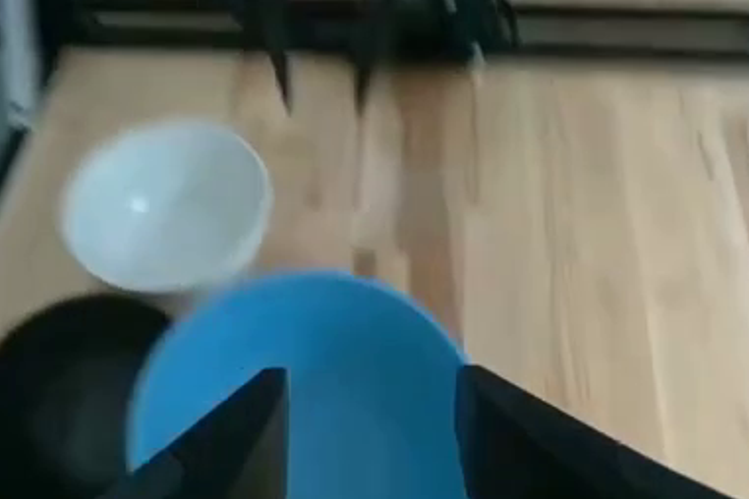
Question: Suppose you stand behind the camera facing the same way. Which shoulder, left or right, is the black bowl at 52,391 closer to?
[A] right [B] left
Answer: [B] left

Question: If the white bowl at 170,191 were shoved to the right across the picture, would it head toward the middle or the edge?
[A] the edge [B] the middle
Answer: [B] the middle

